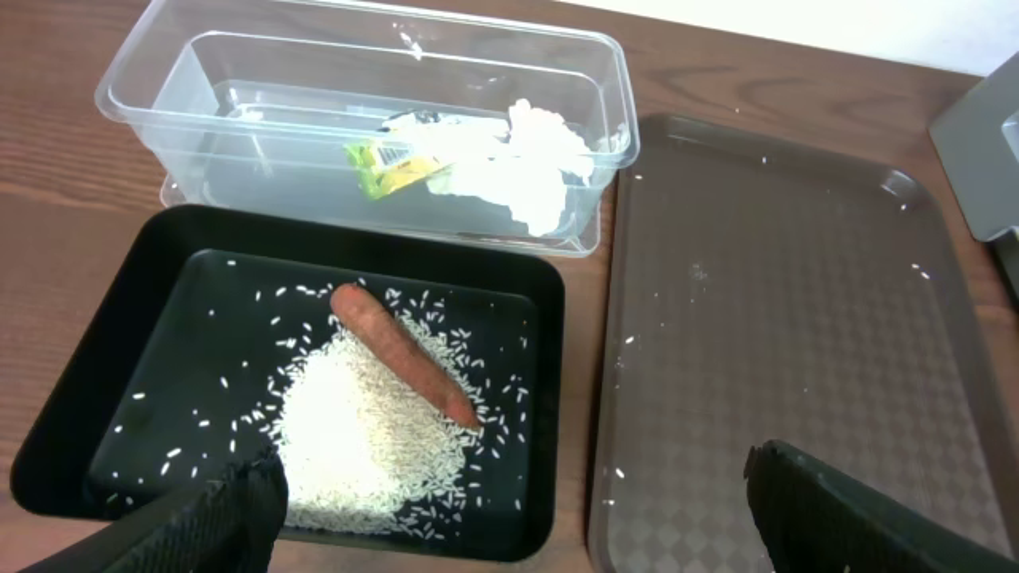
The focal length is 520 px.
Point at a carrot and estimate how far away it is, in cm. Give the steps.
Pixel: (362, 315)
Edges: (337, 289), (477, 429)
Size in the image = √((477 - 337)² + (429 - 289)²) = 198 px
Physical size ≈ 12.4 cm
Depth = focal length · physical size / size in the image = 520 · 12.4 / 198 = 32.6 cm
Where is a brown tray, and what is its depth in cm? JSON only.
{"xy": [793, 333], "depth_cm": 39.4}
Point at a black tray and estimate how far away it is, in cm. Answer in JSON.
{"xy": [210, 255], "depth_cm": 35.8}
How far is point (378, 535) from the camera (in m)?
0.29
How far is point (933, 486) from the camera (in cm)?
34.9
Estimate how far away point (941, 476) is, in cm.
35.3
